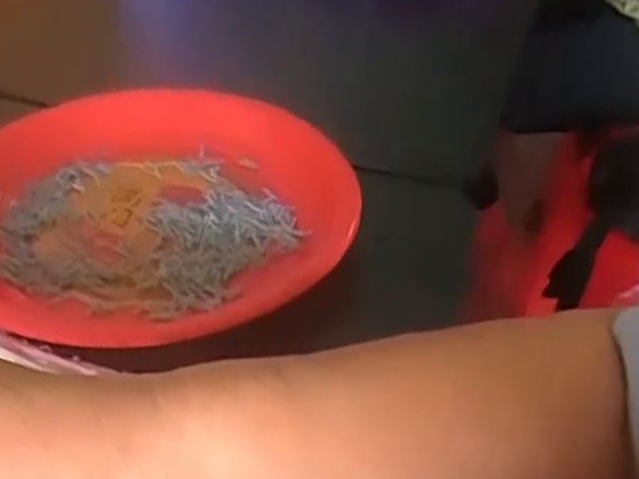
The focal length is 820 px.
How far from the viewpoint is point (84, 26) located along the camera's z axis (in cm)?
84.2

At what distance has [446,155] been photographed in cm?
114.7

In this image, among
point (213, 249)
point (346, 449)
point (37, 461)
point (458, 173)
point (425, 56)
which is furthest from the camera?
point (458, 173)

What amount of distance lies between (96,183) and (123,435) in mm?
290

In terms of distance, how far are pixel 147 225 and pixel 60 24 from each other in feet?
1.57

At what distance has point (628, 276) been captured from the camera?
0.92 meters

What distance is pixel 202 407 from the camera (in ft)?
0.80

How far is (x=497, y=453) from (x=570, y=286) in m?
0.72

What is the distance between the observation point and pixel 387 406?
10.95 inches

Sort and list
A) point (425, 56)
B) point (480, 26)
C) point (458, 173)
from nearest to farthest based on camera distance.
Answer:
point (480, 26) → point (425, 56) → point (458, 173)

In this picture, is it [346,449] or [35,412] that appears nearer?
[35,412]

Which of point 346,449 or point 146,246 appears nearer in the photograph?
point 346,449

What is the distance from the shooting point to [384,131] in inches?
42.71

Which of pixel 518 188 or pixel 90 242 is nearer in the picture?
pixel 90 242

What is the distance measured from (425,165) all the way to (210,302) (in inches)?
31.58

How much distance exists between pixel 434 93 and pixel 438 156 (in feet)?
0.62

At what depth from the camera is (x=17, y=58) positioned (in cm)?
87.4

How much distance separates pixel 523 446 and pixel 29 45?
2.417ft

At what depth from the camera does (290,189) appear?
0.51m

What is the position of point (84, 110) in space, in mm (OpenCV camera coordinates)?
(-153, -84, 526)

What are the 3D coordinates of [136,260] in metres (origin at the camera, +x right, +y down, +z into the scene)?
(-0.097, 0.011, 0.433)

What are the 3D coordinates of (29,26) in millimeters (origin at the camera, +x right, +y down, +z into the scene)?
(-304, -224, 845)

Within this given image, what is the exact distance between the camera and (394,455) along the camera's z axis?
0.28 meters
